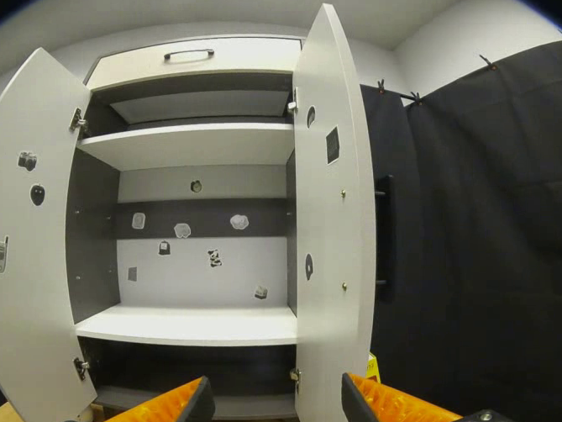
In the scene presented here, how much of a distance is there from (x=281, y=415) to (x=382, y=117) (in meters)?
1.325

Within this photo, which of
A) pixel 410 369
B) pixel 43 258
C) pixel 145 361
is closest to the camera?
pixel 43 258

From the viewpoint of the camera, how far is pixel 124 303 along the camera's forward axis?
635mm

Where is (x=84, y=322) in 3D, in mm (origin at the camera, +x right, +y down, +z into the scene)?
(-440, 258, 426)

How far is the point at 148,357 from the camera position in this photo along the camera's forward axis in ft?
1.982

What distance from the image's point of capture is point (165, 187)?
73.4 centimetres

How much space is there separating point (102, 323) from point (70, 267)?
0.513 ft

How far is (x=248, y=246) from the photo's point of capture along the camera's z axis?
74.2 cm

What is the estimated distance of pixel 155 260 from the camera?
2.275ft

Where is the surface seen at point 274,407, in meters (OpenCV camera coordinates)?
(-0.011, 0.455, 0.413)

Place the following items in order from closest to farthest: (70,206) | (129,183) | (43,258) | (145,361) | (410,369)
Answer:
1. (43,258)
2. (70,206)
3. (145,361)
4. (129,183)
5. (410,369)

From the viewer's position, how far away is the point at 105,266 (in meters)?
0.585

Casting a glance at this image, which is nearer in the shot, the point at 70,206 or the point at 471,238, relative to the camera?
the point at 70,206

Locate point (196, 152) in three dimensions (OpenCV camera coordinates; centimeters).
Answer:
(-20.1, -16.7, 61.9)

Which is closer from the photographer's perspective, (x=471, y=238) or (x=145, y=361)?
(x=145, y=361)

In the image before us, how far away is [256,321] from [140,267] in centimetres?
39.4

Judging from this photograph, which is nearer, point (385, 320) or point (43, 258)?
point (43, 258)

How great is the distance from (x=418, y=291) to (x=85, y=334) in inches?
45.92

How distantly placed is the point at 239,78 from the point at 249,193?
36.6 cm

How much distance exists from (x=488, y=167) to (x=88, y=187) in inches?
50.17

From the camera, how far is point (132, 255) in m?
0.680

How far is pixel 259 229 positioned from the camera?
29.69 inches

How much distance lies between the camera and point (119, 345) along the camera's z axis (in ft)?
1.846
